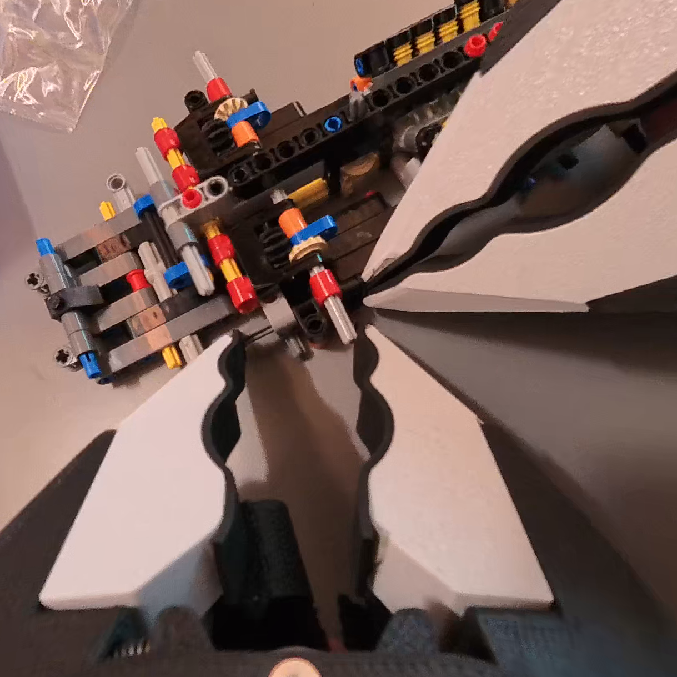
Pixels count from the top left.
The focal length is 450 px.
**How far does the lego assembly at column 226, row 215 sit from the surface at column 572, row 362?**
Approximately 0.121 m

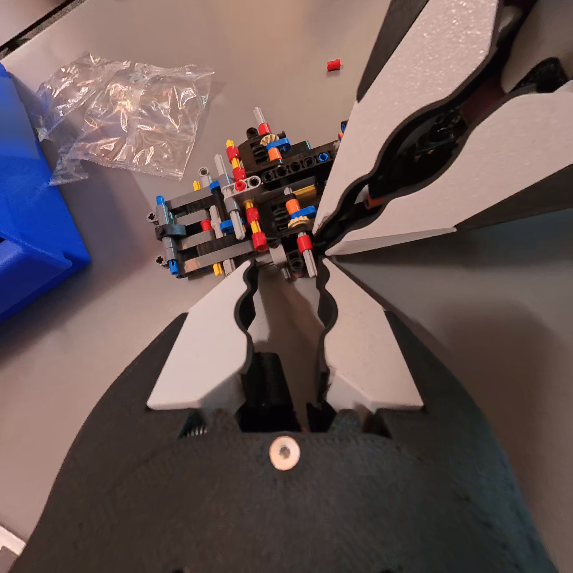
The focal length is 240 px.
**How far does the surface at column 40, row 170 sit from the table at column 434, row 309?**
Approximately 0.300 m

